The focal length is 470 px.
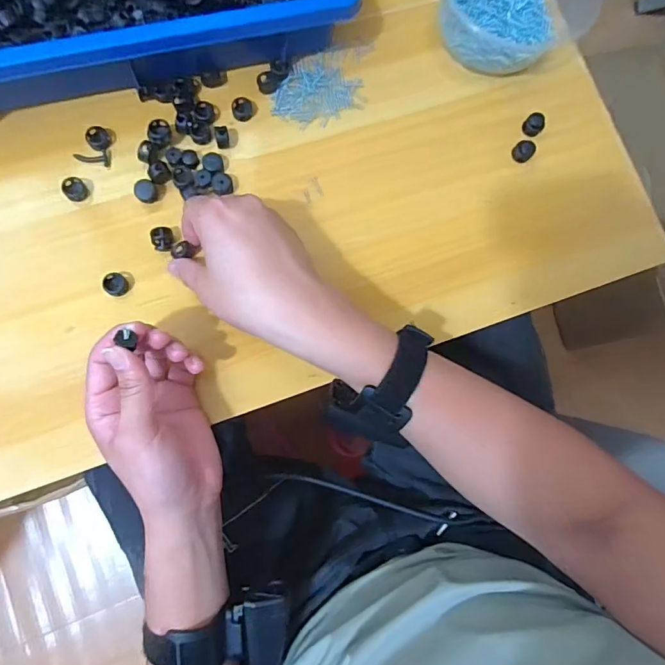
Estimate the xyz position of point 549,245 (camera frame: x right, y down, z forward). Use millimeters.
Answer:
(186, -75, 420)

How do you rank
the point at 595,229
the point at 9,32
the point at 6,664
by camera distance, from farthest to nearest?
the point at 6,664, the point at 595,229, the point at 9,32

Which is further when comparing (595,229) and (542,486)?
(595,229)

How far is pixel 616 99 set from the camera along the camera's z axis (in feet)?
2.486

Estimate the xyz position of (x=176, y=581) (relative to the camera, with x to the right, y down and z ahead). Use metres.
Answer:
(-0.102, 0.162, 0.298)

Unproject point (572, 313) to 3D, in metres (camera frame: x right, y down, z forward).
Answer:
(0.444, -0.035, 0.905)

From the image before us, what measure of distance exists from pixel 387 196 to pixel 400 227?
0.094ft

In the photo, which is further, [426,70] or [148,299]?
[426,70]

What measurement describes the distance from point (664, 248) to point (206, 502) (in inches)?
16.85

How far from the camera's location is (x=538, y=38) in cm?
42.0

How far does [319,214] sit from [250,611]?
0.301 metres

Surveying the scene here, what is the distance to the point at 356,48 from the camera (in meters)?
0.426

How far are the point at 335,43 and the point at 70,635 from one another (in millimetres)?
930

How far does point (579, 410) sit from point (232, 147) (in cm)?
82.8

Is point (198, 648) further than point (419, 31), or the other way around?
point (419, 31)

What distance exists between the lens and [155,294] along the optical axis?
1.197 feet

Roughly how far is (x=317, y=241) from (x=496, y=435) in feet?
0.662

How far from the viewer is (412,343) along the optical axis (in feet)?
1.019

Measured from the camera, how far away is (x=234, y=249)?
0.953ft

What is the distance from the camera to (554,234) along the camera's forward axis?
0.421m

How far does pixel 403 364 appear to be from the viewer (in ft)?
0.980

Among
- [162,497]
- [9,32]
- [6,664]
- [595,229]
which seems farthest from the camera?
[6,664]

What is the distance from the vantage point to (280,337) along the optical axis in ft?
0.942
